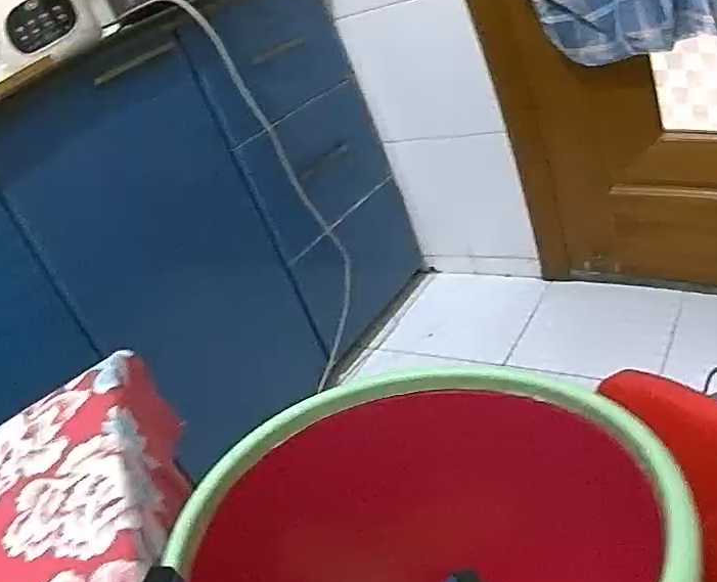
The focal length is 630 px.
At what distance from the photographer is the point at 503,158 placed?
1.237 meters

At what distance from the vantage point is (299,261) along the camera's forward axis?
116.8cm

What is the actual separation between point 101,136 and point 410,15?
637 mm

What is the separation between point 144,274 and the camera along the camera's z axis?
2.987 feet

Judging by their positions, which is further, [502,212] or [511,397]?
[502,212]

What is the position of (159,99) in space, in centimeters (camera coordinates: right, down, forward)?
(-30.0, -30.8, 91.6)

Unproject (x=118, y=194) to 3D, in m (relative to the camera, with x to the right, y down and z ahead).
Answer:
(-0.344, -0.151, 0.867)

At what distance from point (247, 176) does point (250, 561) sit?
0.826m

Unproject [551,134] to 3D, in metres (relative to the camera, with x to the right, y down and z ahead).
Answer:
(0.362, -0.306, 1.131)

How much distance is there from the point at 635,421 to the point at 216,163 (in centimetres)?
87.2

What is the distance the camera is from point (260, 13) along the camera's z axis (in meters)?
1.067

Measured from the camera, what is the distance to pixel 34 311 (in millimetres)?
769

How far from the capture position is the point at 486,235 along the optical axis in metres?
1.375

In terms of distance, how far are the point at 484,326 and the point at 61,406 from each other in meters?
0.966

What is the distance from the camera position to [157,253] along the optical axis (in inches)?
36.52

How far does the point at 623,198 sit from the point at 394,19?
55.4 cm

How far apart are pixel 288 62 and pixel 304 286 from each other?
1.412 ft

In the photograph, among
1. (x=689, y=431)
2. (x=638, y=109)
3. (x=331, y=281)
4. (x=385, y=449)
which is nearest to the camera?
(x=689, y=431)

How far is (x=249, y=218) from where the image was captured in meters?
1.071

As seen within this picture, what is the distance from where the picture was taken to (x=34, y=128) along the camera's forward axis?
29.81 inches

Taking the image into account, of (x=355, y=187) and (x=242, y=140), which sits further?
(x=355, y=187)

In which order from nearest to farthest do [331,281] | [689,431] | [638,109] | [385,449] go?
[689,431] < [385,449] < [638,109] < [331,281]

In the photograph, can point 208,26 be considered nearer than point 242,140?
Yes
